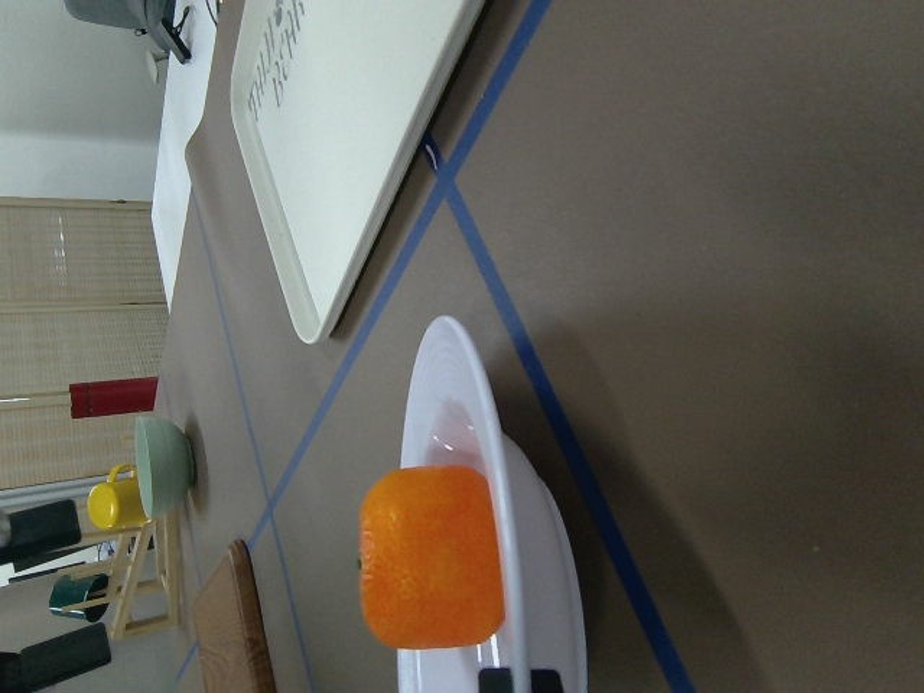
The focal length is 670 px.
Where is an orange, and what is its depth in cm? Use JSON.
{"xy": [430, 588], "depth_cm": 19.4}
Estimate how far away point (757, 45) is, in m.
0.17
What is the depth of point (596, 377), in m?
0.23
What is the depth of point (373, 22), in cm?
34.9
